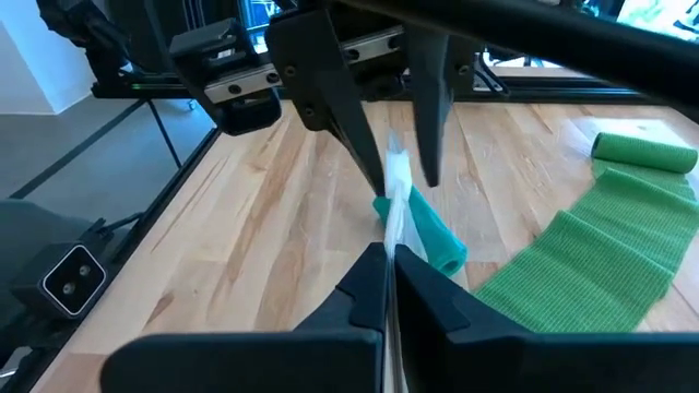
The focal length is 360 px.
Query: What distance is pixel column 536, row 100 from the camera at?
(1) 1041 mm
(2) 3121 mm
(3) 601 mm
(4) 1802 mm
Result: (3)
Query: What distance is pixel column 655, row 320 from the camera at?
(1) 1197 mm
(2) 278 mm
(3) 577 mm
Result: (2)
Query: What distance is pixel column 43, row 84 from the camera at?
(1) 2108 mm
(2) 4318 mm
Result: (1)
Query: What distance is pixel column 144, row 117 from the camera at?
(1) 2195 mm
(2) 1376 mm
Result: (1)
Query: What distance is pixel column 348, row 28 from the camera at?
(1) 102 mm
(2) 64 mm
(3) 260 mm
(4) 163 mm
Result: (4)
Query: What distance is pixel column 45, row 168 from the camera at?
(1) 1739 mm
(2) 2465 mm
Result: (1)
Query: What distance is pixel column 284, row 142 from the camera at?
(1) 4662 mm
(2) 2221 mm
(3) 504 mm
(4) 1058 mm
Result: (3)
